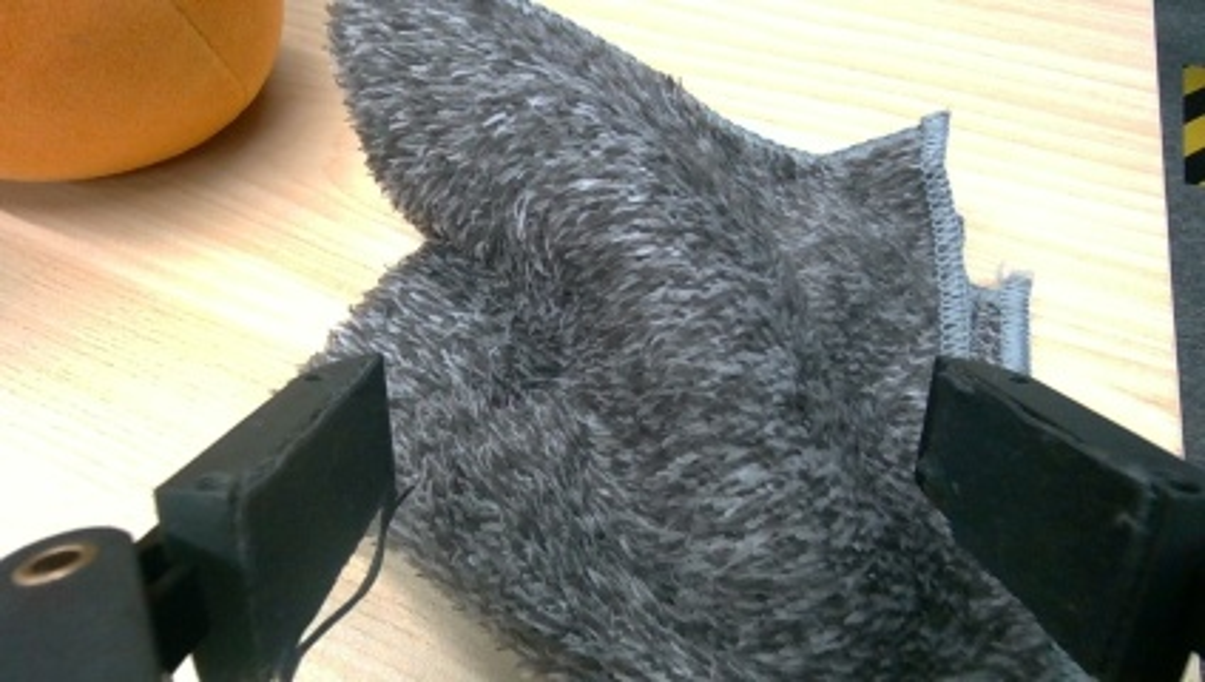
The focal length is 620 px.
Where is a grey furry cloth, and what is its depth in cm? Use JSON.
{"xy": [680, 299], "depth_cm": 10.8}
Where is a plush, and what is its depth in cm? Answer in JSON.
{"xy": [132, 75], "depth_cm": 14.7}
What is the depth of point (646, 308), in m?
0.109
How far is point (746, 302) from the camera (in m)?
0.107
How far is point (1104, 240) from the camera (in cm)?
15.9
